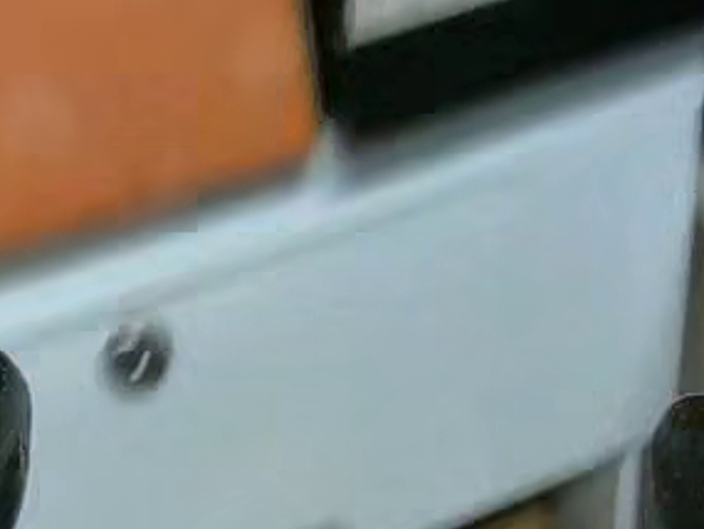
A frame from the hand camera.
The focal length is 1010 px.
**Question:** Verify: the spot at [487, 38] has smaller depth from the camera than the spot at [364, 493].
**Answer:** yes

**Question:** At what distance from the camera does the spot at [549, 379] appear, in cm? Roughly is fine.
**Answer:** 39 centimeters

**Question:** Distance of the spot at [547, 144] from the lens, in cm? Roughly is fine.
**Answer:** 34 centimeters

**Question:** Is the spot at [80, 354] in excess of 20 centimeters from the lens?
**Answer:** yes

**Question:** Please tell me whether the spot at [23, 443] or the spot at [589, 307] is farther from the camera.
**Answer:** the spot at [589, 307]

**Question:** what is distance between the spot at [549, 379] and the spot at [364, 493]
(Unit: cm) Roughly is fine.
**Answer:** 8 centimeters

